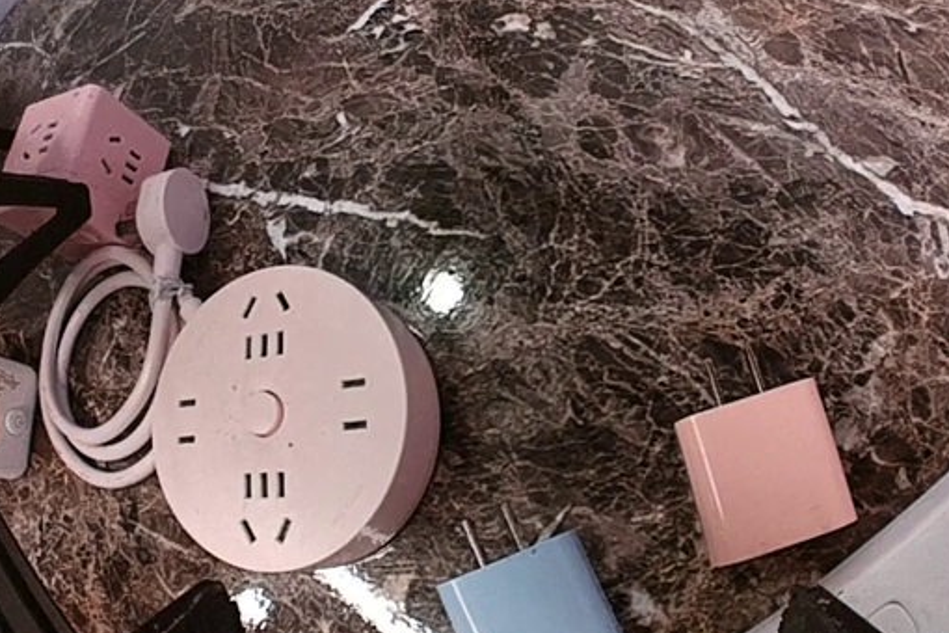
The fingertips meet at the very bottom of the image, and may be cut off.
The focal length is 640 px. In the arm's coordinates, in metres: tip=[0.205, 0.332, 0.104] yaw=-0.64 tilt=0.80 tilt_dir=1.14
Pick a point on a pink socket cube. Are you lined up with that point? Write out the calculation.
Pink socket cube: at (760, 453)
Going straight down, the gripper lands at: (567, 584)
Offset right in the picture ≈ 0.053 m
Offset up in the picture ≈ 0.033 m
Picture right, in the arm's axes = (cos(yaw), sin(yaw)) = (cos(-0.64), sin(-0.64)) = (0.802, -0.597)
Picture up, in the arm's axes = (-sin(yaw), cos(yaw)) = (0.597, 0.802)
Move = offset right × picture right + offset up × picture up = 0.053 × (0.802, -0.597) + 0.033 × (0.597, 0.802) = (0.062, -0.005) m
New position = tip + move = (0.205, 0.332) + (0.062, -0.005) = (0.267, 0.327) m
Distance to move = √(0.062² + (-0.005)²) = 0.062 m
Lined up (within 0.02 m)? 0.062 ≥ 0.02, so no
